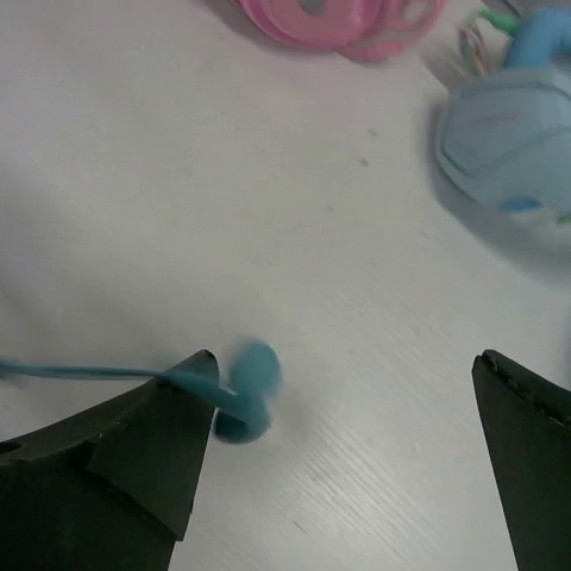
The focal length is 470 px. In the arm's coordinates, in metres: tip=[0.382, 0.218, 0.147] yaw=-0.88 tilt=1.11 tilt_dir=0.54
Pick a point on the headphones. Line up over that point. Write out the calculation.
Headphones: pixel (368, 30)
Spot straight below the gripper: (275, 385)
Offset right in the image ≈ 0.053 m
Offset up in the image ≈ 0.247 m
Image right, in the arm's axes = (cos(yaw), sin(yaw)) = (cos(-0.88), sin(-0.88)) = (0.637, -0.771)
Image up, in the arm's axes = (-sin(yaw), cos(yaw)) = (0.771, 0.637)
Move = offset right × image right + offset up × image up = 0.053 × (0.637, -0.771) + 0.247 × (0.771, 0.637) = (0.224, 0.116) m
Goal = tip + move = (0.382, 0.218) + (0.224, 0.116) = (0.606, 0.334) m
Distance to move = √(0.224² + 0.116²) = 0.252 m
Lined up before the move (within 0.02 m)? 0.252 ≥ 0.02, so no
